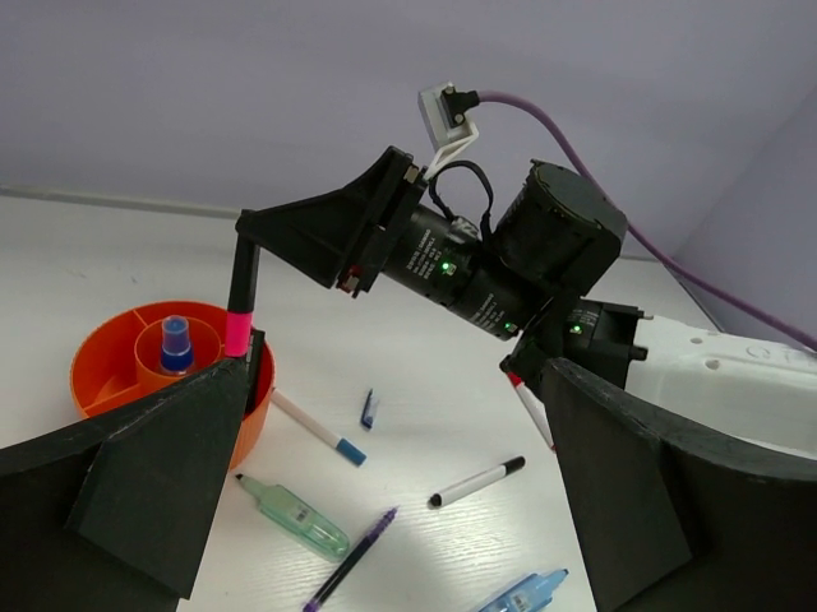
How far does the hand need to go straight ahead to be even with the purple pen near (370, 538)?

0.039 m.

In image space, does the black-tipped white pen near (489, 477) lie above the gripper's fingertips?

No.

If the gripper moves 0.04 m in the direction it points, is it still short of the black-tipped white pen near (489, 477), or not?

Yes.

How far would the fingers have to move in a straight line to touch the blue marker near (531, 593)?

0.382 m.

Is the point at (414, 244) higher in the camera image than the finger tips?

Yes.

